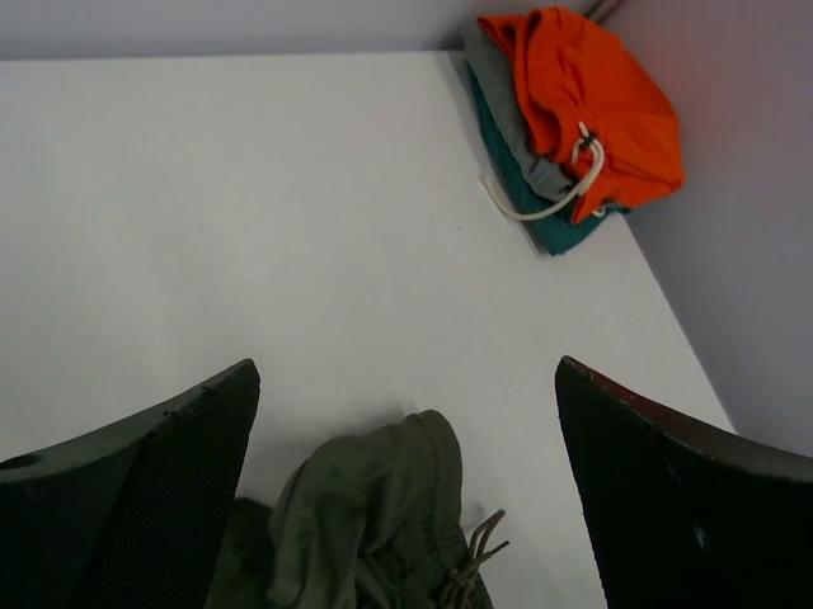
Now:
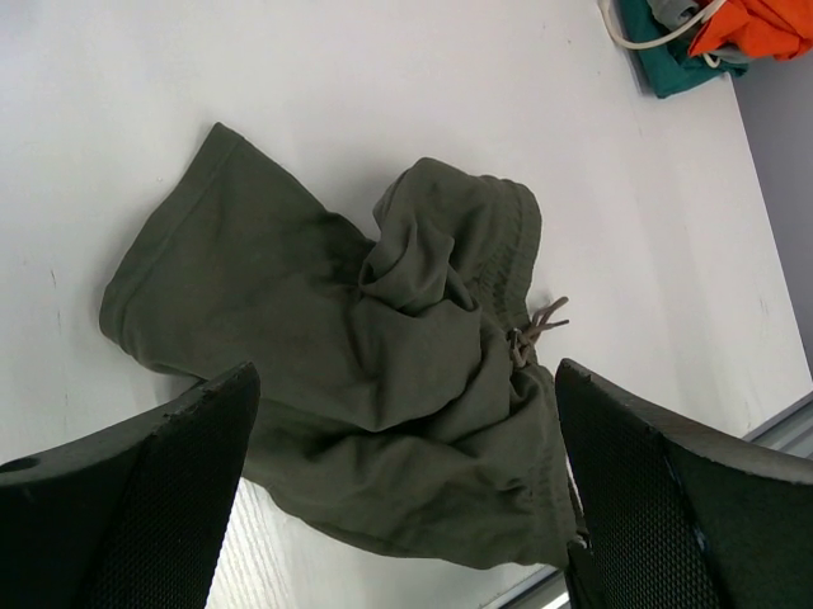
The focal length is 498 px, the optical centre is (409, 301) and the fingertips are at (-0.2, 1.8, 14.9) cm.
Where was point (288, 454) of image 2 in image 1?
out of view
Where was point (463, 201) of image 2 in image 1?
[368, 472]
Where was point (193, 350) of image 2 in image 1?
out of view
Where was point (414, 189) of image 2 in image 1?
[312, 485]
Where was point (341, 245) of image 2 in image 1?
[249, 533]
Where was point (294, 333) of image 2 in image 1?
out of view
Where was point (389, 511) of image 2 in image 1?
out of view
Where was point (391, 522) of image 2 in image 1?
out of view
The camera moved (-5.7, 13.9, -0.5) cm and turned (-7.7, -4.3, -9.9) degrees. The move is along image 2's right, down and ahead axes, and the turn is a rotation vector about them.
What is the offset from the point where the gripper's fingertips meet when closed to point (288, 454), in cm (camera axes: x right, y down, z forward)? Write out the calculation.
In image 1: out of view, so can't triangulate
Depth by eye ≈ 29.9 cm
Right of the camera = (x − centre x) × depth ÷ focal length = (288 − 409) × 29.9 ÷ 498 = -7.3 cm
Down from the camera = (y − centre y) × depth ÷ focal length = (454 − 301) × 29.9 ÷ 498 = 9.2 cm
From the fingertips = (right, down, depth) − fingertips = (-7.3, 9.2, 29.9) − (-0.2, 1.8, 14.9) = (-7.1, 7.4, 15.0) cm
Would the fingertips close on that exact spot? no
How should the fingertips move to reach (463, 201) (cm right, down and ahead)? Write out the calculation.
In image 1: (368, 472)
Lens distortion: small
Corrected for the turn = (368, 472) rotated by (7.7, 4.3, 9.9) degrees = (384, 394)
Shift in y = 394 − 201 = 193 px
Pixels from centre = 394 − 301 = 93 px
Depth = (focal length × move down − pixels from centre × move ahead) ÷ shift = (498 × 13.9 − 93 × (-0.5)) ÷ 193 = (6922.2 − (-46.5)) ÷ 193 = 6968.7 ÷ 193 = 36.1 cm
Right of the camera = (x − centre x) × depth ÷ focal length = (463 − 409) × 36.1 ÷ 498 = 3.9 cm
Down from the camera = (y − centre y) × depth ÷ focal length = (201 − 301) × 36.1 ÷ 498 = -7.2 cm
From the fingertips = (right, down, depth) − fingertips = (3.9, -7.2, 36.1) − (-0.2, 1.8, 14.9) = (4.1, -9.0, 21.2) cm
Would the fingertips close on that exact spot? no
